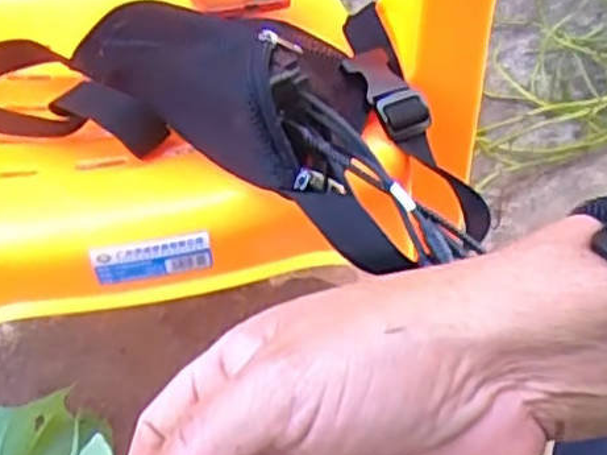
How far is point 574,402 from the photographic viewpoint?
0.695 feet

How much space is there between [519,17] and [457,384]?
44.87 inches

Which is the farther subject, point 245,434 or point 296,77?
point 296,77

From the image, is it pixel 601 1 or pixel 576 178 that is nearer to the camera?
pixel 576 178

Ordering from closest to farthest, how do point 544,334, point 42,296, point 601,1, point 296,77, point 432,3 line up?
point 544,334, point 296,77, point 42,296, point 432,3, point 601,1

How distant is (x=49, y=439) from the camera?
0.592 meters

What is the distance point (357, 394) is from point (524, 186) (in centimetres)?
83.1

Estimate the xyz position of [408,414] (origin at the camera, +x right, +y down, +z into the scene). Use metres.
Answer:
(0.025, 0.045, 0.200)

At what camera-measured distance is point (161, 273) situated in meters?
0.564

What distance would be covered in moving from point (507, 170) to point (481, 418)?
2.677ft

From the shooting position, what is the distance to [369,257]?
49.2 cm

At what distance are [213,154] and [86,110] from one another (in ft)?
0.317

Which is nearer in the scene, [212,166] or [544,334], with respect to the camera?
[544,334]

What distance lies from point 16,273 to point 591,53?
86.8 cm

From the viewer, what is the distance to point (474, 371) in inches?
7.96

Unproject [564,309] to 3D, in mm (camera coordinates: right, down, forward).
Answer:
(64, 20, 205)

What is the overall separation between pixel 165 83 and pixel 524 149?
61.8 centimetres

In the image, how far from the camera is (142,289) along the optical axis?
0.573 metres

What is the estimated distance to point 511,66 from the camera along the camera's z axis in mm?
1174

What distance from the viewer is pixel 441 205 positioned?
0.575 metres

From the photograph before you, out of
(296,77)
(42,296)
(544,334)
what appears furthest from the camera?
(42,296)

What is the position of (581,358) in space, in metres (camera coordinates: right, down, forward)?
(0.069, 0.033, 0.209)

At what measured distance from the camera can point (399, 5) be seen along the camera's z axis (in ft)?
2.091
